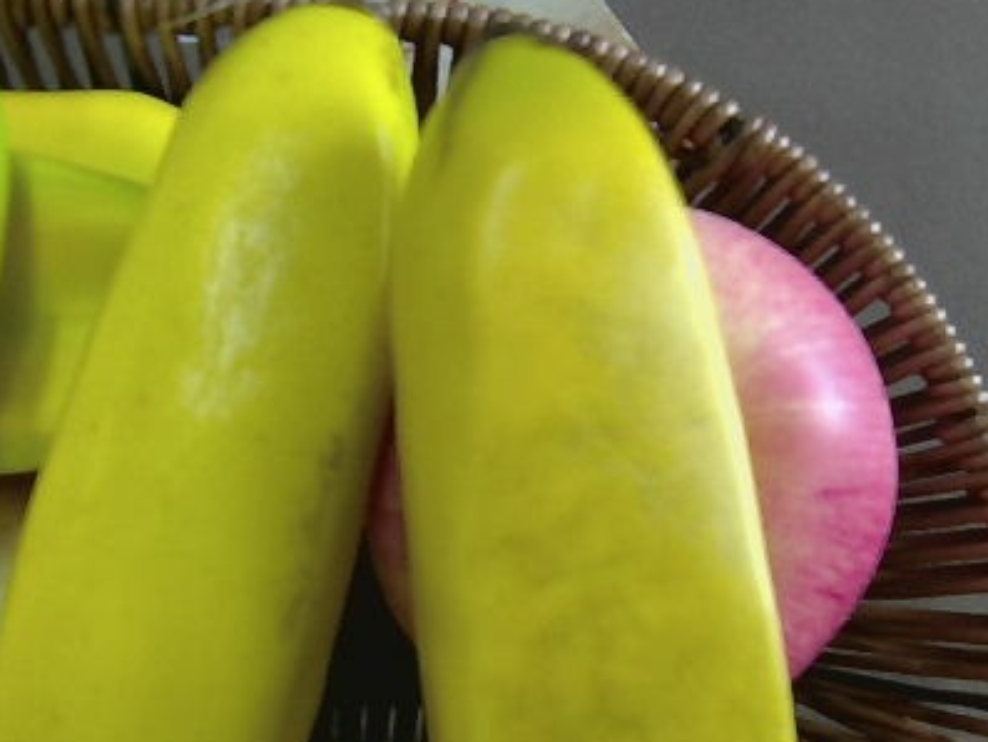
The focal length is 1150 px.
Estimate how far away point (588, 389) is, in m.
0.111
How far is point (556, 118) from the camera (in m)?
0.120
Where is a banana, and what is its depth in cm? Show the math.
Pixel: (598, 621)
Edges: (419, 603), (765, 563)
Size in pixels = sqrt((765 - 419)**2 + (603 - 563)**2) = 348 px
Actual size ~ 3.5 cm
Distance from the camera = focal length * actual size / size in pixels = 1150 * 3.5 / 348 = 11.6 cm
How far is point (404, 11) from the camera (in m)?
0.190
